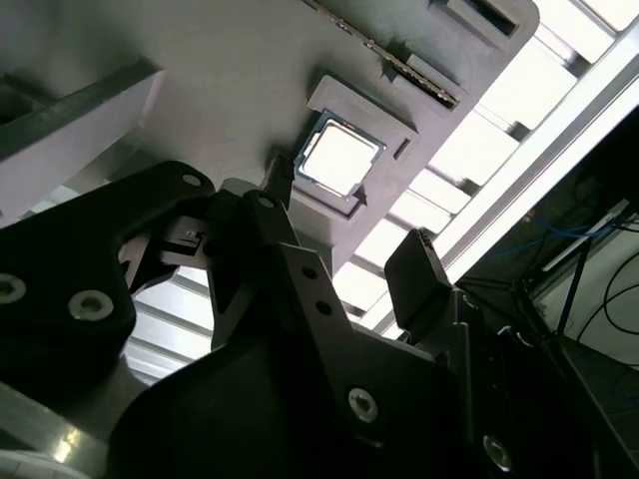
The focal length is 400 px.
- Hey, which is nearer the camera, the point at x=431, y=194 or the point at x=164, y=308?
Options: the point at x=431, y=194 | the point at x=164, y=308
- the point at x=431, y=194
- Which is nearer to us in this shot, the point at x=251, y=287 or the point at x=357, y=163?
Options: the point at x=251, y=287 | the point at x=357, y=163
- the point at x=251, y=287
- Depth reading at the point at x=521, y=335?
Options: 0.111m | 0.070m
- 0.111m
- I need the actual distance from the point at x=357, y=163 to the point at x=431, y=194, not the on-screen one.
Options: 0.014m | 0.029m | 0.120m | 0.059m
- 0.059m
